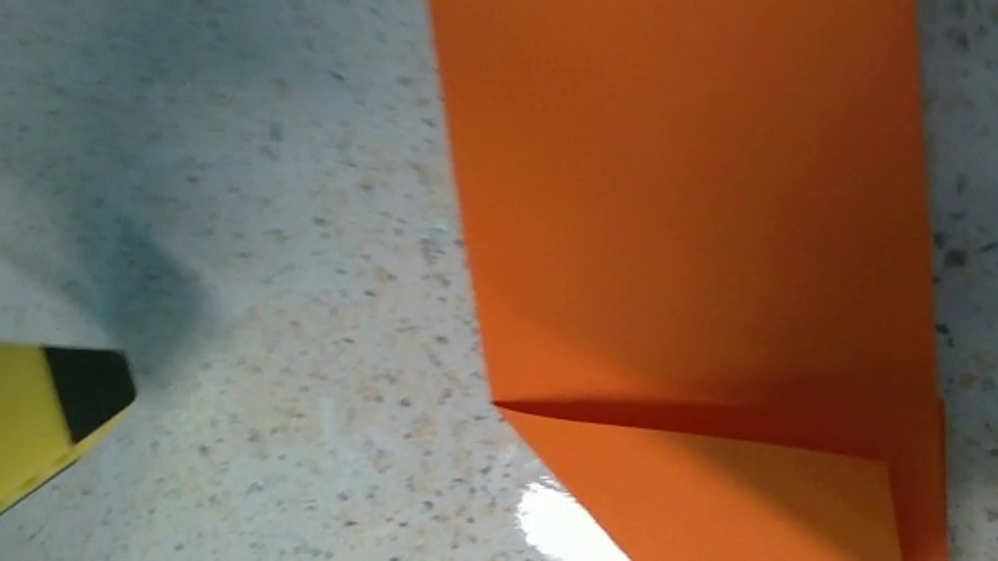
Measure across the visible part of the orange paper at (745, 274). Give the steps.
Actual size ≈ 9.3 cm
Edges: (475, 292), (929, 262)
Apparent size = sqrt((929 - 475)^2 + (292 - 262)^2) = 455 px
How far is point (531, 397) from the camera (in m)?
0.157
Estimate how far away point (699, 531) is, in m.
0.134
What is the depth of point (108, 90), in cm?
23.3
